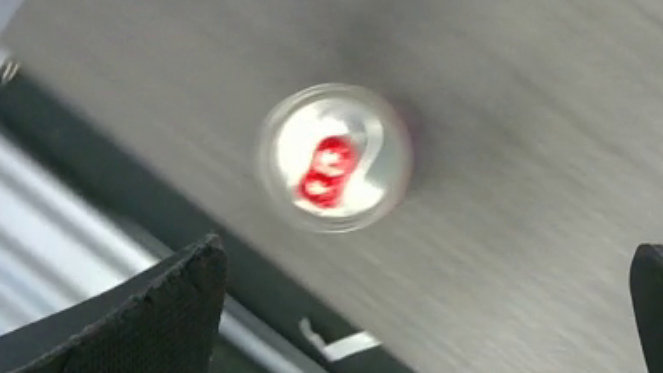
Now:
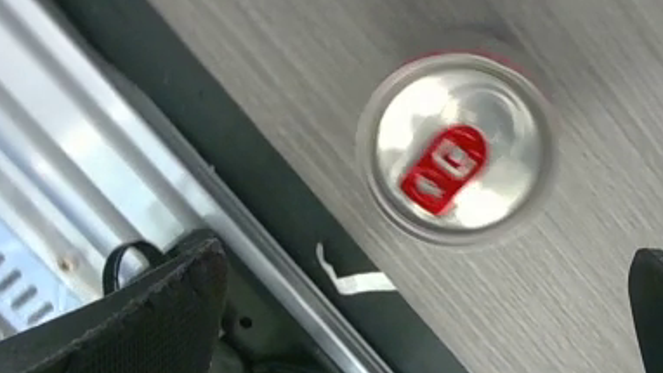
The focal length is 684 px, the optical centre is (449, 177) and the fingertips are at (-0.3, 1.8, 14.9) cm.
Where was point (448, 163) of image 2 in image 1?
[328, 167]
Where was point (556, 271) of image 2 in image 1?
[505, 289]
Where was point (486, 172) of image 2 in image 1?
[360, 165]
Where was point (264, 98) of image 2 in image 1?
[231, 203]
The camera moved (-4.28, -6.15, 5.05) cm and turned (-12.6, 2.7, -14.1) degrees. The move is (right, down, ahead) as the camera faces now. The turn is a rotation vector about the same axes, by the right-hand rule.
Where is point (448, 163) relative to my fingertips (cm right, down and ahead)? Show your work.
Same point in image 1: (328, 167)
Lens distortion: small
With the camera's turn undone = (328, 167) rotated by (12.6, -2.7, 14.1) degrees = (315, -21)
Parallax in y = -21 − 163 = -184 px
Pixels from centre = -21 − 177 = -198 px
Depth = (focal length × move down − pixels from centre × move ahead) ÷ parallax = (684 × (-6.15) − (-198) × 5.05) ÷ (-184) = (-4206.6 − (-999.9)) ÷ (-184) = -3206.7 ÷ (-184) = 17.4 cm
Right of the camera = (x − centre x) × depth ÷ focal length = (448 − 449) × 17.4 ÷ 684 = 0.0 cm
Down from the camera = (y − centre y) × depth ÷ focal length = (163 − 177) × 17.4 ÷ 684 = -0.4 cm
From the fingertips = (right, down, depth) − fingertips = (0.0, -0.4, 17.4) − (-0.3, 1.8, 14.9) = (0.3, -2.2, 2.5) cm
Would closing now pinch that exact spot? no
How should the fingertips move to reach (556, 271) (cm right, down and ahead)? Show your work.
Same point in image 1: (505, 289)
Lens distortion: small
With the camera's turn undone = (505, 289) rotated by (12.6, -2.7, 14.1) degrees = (462, 145)
Parallax in y = 145 − 271 = -126 px
Pixels from centre = 145 − 177 = -32 px
Depth = (focal length × move down − pixels from centre × move ahead) ÷ parallax = (684 × (-6.15) − (-32) × 5.05) ÷ (-126) = (-4206.6 − (-161.6)) ÷ (-126) = -4045 ÷ (-126) = 32.1 cm
Right of the camera = (x − centre x) × depth ÷ focal length = (556 − 449) × 32.1 ÷ 684 = 5.0 cm
Down from the camera = (y − centre y) × depth ÷ focal length = (271 − 177) × 32.1 ÷ 684 = 4.4 cm
From the fingertips = (right, down, depth) − fingertips = (5.0, 4.4, 32.1) − (-0.3, 1.8, 14.9) = (5.3, 2.6, 17.2) cm
Would closing now pinch that exact spot? no
